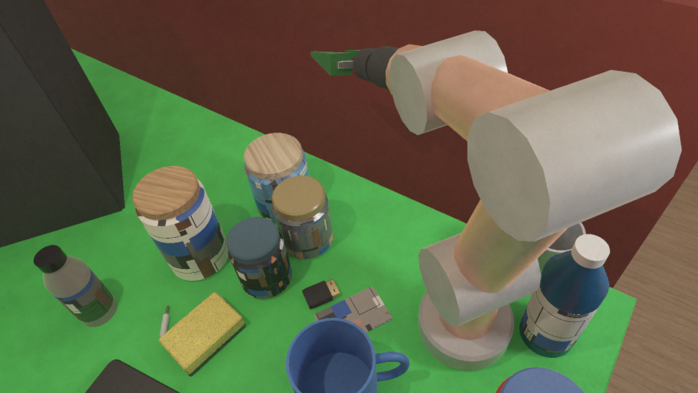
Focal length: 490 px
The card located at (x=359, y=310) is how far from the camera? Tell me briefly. Close to 62.3 cm.
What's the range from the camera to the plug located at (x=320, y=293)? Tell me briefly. About 63.0 cm from the camera.
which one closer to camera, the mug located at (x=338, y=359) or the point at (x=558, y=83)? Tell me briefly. The mug located at (x=338, y=359), by the look of it.
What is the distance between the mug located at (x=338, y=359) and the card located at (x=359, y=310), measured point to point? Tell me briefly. ~7.0 cm
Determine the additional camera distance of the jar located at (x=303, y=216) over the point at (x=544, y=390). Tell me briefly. Approximately 17.4 cm.
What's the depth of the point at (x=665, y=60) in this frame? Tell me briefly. Roughly 63.4 cm.
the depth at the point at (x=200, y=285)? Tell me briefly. Estimated at 66.4 cm.
